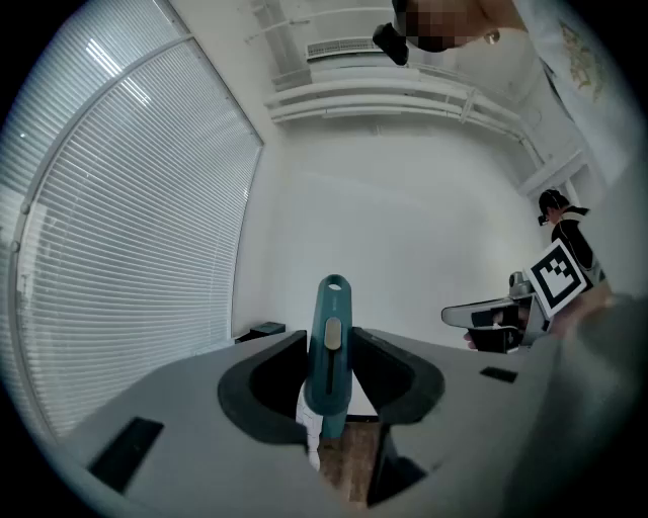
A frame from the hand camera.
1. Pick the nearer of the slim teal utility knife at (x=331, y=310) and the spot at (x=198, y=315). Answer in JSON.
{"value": "slim teal utility knife at (x=331, y=310)"}
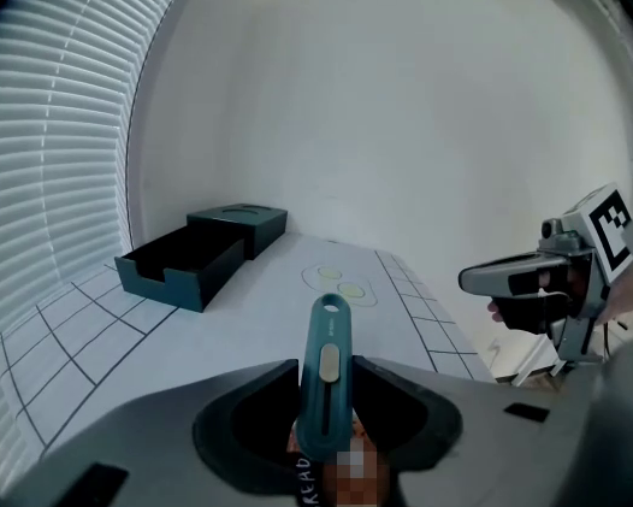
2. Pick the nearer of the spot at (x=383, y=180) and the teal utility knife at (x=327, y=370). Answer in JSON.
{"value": "teal utility knife at (x=327, y=370)"}
